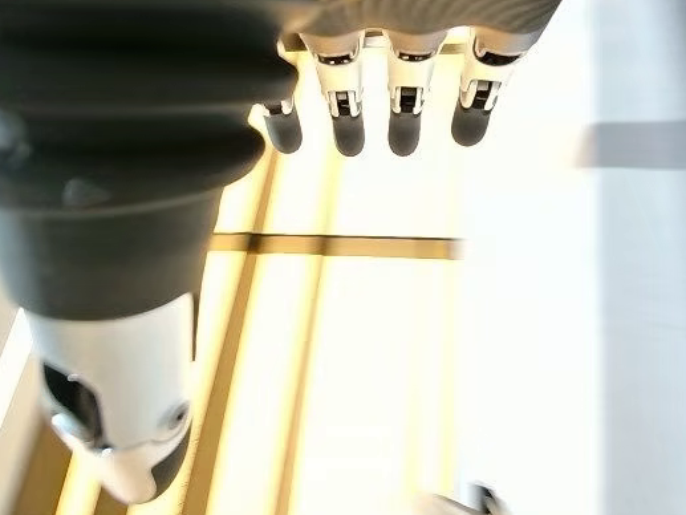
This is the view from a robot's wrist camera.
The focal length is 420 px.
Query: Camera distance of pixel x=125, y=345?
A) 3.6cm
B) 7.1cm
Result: B
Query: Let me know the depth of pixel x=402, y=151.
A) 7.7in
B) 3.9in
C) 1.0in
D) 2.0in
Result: A
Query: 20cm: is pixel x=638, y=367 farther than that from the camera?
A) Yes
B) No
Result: B
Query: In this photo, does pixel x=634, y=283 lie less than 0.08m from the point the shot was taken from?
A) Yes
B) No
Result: B
